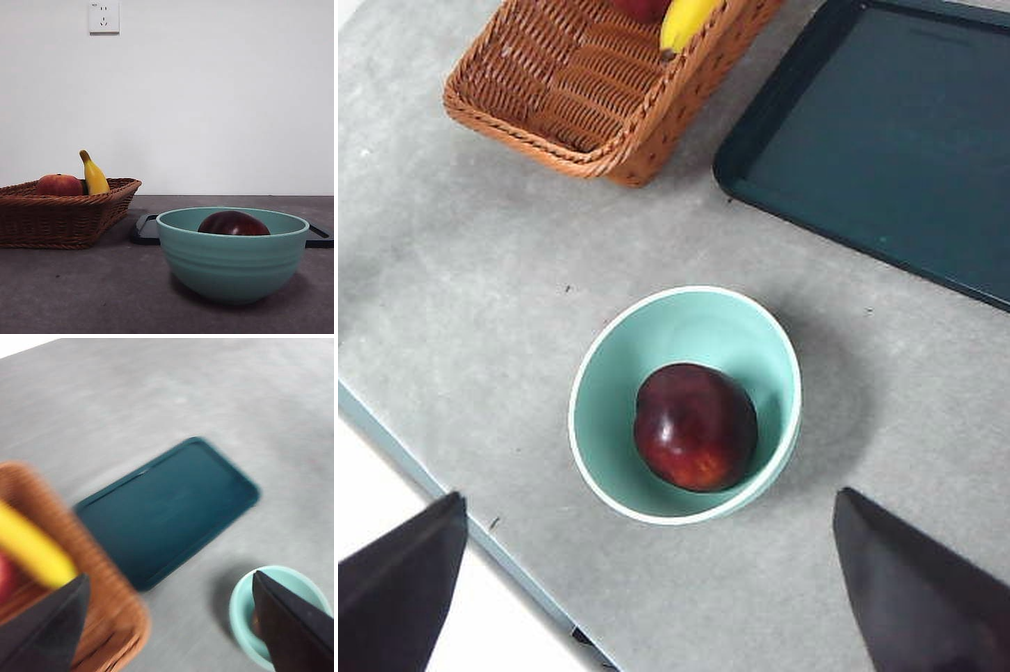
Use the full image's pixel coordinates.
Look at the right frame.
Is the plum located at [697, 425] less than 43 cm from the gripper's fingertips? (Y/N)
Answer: Y.
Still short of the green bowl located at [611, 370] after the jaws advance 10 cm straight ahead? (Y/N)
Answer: Y.
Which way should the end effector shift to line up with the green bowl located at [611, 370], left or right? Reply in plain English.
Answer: The answer is left.
